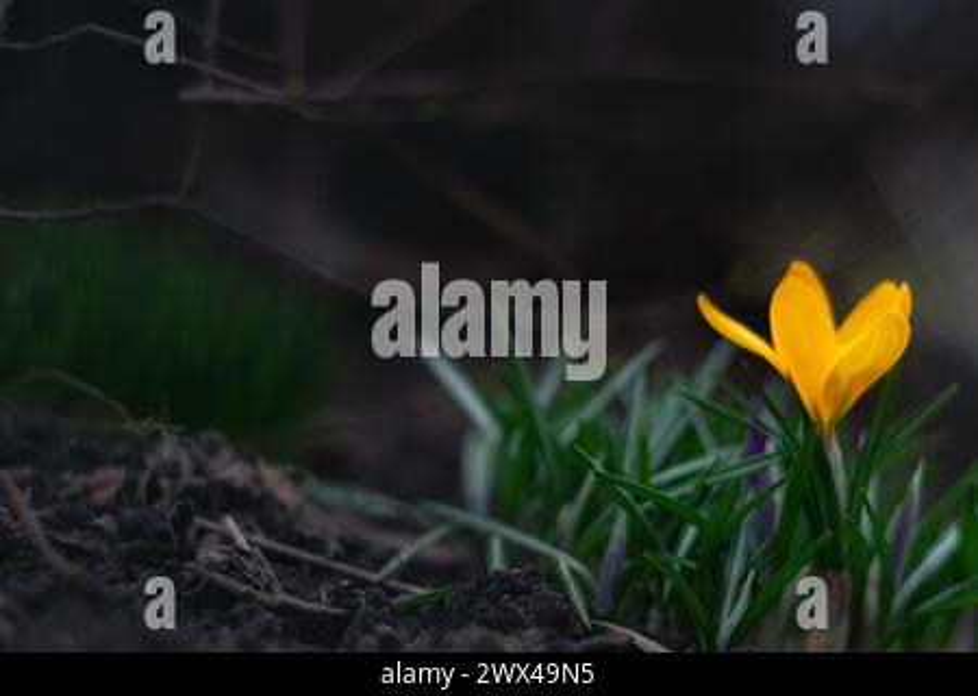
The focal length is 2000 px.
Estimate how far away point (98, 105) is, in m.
0.730
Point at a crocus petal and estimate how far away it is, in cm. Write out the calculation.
Pixel: (803, 338)
Edges: (792, 275), (818, 420)
Apparent size = sqrt((818 - 792)^2 + (420 - 275)^2) = 147 px
Real size: about 3.5 cm
Depth = focal length * real size / apparent size = 2000 * 3.5 / 147 = 47.6 cm
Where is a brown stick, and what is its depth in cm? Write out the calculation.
Pixel: (316, 560)
Edges: (196, 520), (427, 590)
Apparent size = sqrt((427 - 196)^2 + (590 - 520)^2) = 241 px
Real size: about 6.3 cm
Depth = focal length * real size / apparent size = 2000 * 6.3 / 241 = 52.3 cm
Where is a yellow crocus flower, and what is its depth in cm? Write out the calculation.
Pixel: (824, 342)
Edges: (705, 318), (905, 349)
Apparent size = sqrt((905 - 705)^2 + (349 - 318)^2) = 202 px
Real size: about 4.8 cm
Depth = focal length * real size / apparent size = 2000 * 4.8 / 202 = 47.5 cm
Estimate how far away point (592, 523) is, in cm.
55.4
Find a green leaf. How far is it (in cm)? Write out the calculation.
Pixel: (509, 536)
Edges: (427, 503), (590, 570)
Apparent size = sqrt((590 - 427)^2 + (570 - 503)^2) = 176 px
Real size: about 5.0 cm
Depth = focal length * real size / apparent size = 2000 * 5.0 / 176 = 56.8 cm
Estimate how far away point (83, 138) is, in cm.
73.9
